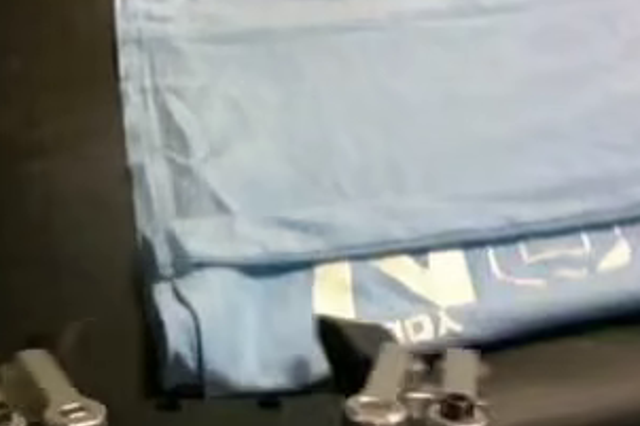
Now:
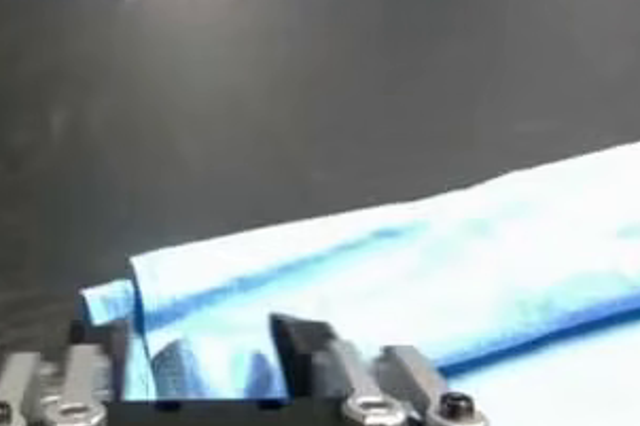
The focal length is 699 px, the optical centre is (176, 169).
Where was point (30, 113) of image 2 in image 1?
[79, 0]
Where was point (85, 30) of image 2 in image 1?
out of view
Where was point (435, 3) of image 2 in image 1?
out of view
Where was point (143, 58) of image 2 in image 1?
out of view
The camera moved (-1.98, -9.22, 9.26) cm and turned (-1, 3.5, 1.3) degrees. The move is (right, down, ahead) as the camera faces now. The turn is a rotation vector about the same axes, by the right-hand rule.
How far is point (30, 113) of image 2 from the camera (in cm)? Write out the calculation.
Match in image 1: (79, 0)
Lens distortion: small
With the camera's turn undone = (79, 0) rotated by (1, -3.5, -1.3) degrees = (30, -12)
Disparity in y = -12 − 113 = -125 px
Pixels from centre = -12 − 169 = -181 px
Depth = (focal length × move down − pixels from centre × move ahead) / disparity = (699 × (-9.22) − (-181) × 9.26) / (-125) = (-6444.78 − (-1676.06)) / (-125) = -4768.72 / (-125) = 38.1 cm
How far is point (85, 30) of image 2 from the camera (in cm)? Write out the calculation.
Match in image 1: out of view, so can't triangulate
Depth by eye ≈ 44.5 cm
